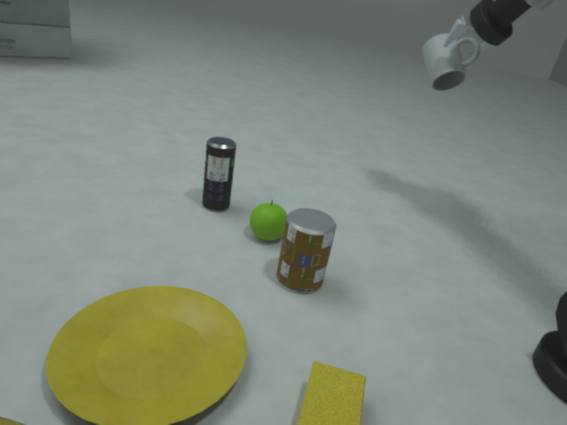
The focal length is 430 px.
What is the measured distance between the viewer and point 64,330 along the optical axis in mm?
492

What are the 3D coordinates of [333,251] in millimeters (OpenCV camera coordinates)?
(90, 70, 760)

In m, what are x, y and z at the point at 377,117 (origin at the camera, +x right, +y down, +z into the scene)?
(0.380, -0.383, 1.710)

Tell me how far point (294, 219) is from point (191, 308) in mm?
183

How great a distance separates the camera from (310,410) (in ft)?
1.384

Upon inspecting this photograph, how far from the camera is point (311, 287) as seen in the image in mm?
637

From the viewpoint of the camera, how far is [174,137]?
3.731 feet

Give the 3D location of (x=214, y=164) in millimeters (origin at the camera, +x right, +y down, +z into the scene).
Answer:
(-122, -87, 772)

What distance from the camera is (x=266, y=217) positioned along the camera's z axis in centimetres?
72.3

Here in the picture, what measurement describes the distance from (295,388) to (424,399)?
15.5 centimetres

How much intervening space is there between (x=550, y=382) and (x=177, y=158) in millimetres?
838

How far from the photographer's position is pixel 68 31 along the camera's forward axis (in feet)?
5.459

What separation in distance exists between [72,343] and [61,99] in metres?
1.002

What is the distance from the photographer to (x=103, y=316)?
20.77 inches

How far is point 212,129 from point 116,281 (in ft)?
2.373

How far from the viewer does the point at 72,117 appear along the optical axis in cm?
114.9

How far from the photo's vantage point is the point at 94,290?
584 mm
